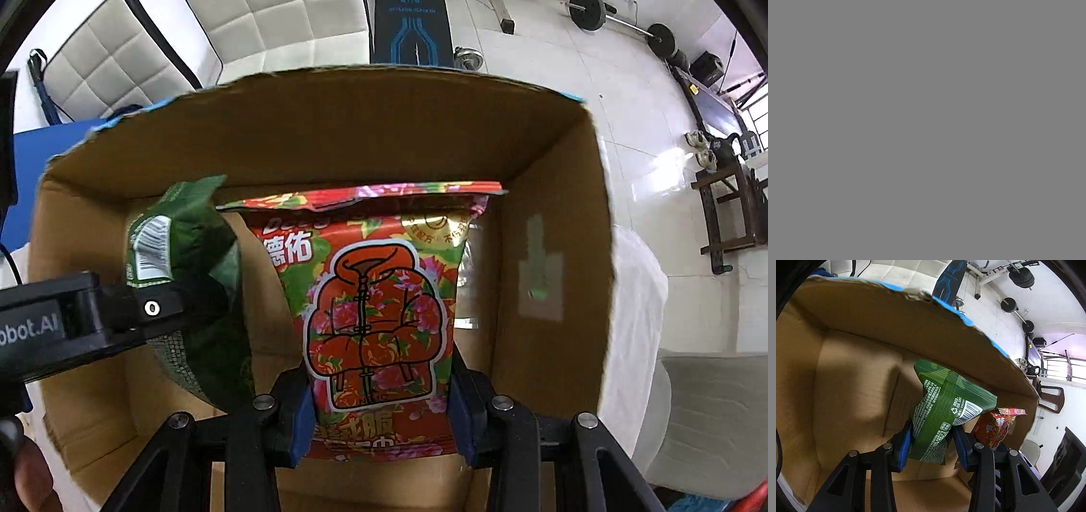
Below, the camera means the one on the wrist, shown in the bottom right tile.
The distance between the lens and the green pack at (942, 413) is 92 millimetres.
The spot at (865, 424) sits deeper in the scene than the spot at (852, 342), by 25 millimetres.
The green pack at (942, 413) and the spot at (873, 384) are 100 millimetres apart.
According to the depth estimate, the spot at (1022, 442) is 153 millimetres from the camera.
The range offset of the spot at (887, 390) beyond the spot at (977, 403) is 56 millimetres.
